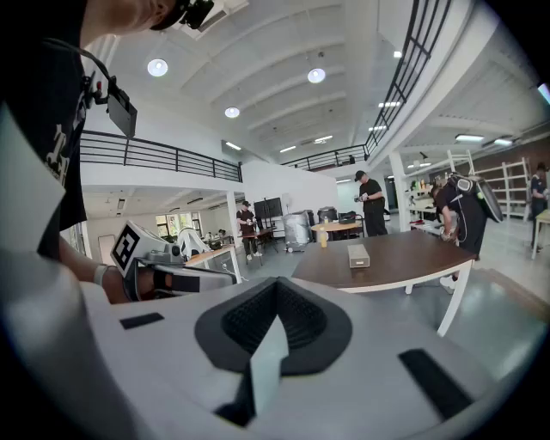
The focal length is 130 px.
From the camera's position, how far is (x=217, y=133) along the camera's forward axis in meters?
4.645

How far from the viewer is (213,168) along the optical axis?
440.6 centimetres

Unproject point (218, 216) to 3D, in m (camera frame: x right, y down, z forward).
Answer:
(-3.679, 0.011, 7.929)

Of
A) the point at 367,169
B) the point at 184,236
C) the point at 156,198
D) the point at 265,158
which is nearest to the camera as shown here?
the point at 184,236

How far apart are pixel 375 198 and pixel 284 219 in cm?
221.3

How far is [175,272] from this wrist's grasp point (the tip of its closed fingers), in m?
0.115

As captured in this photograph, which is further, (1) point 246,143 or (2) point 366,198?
(1) point 246,143

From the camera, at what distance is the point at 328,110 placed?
495.0 cm

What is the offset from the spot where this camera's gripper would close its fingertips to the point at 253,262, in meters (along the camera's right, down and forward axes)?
(-0.545, 1.088, 3.005)

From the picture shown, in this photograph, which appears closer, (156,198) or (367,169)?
(156,198)

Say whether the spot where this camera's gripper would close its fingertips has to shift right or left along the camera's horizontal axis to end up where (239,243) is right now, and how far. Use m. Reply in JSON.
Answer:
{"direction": "left", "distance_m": 1.429}

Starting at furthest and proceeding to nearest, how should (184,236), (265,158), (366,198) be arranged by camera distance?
(265,158) → (366,198) → (184,236)

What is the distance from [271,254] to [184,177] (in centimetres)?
334.7

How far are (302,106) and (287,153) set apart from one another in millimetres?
3695

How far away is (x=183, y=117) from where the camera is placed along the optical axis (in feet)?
10.807

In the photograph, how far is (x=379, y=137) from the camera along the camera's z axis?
138.70 inches

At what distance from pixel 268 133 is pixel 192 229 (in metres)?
7.044

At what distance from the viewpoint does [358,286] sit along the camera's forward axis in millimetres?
533

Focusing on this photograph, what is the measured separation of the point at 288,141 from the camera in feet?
24.615

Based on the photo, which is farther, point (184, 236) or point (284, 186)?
point (284, 186)

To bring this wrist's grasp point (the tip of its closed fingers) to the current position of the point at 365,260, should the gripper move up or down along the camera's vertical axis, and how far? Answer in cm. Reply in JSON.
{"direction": "down", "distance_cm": 20.5}

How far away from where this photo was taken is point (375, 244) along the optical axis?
0.937 m

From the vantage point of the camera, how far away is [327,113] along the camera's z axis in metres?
5.193

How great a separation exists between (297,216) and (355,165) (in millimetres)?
3909

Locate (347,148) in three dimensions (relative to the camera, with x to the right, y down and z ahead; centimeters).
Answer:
(317.9, -305.3, 496.4)

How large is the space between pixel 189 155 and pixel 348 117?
7192 mm

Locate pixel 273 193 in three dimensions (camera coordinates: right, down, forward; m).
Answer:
(-0.092, -0.896, 4.986)
